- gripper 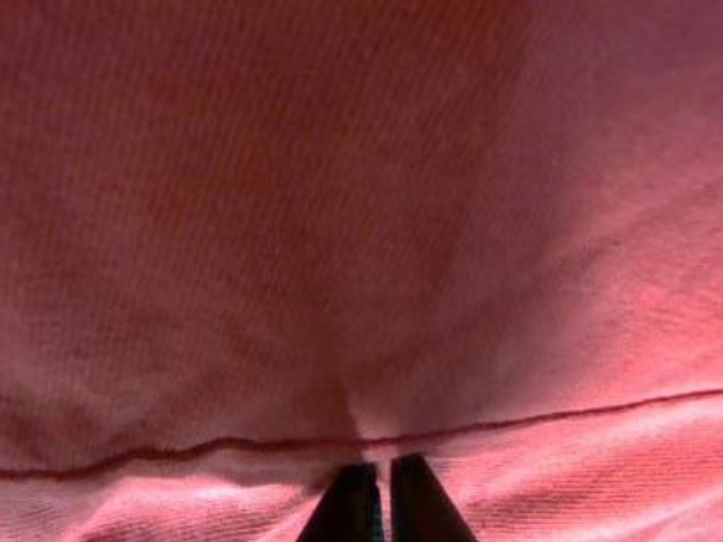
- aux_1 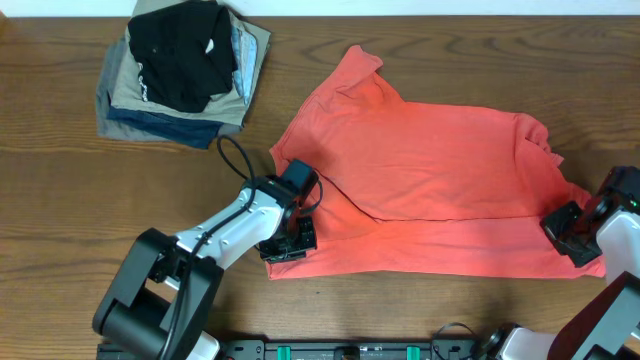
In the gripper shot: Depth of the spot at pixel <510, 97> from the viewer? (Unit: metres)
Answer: 0.068 m.
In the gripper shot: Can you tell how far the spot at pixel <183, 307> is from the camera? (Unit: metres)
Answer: 0.077 m.
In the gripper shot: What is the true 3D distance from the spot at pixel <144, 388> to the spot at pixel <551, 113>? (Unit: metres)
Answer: 0.065 m.
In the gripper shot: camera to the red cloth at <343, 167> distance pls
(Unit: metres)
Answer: 0.070 m.
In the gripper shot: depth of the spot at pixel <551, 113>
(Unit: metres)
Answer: 0.070 m.
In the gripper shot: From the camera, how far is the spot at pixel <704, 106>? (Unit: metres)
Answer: 0.071 m.
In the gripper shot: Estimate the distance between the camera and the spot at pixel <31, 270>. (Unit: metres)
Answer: 0.071 m.
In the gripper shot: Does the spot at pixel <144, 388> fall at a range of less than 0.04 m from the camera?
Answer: No.
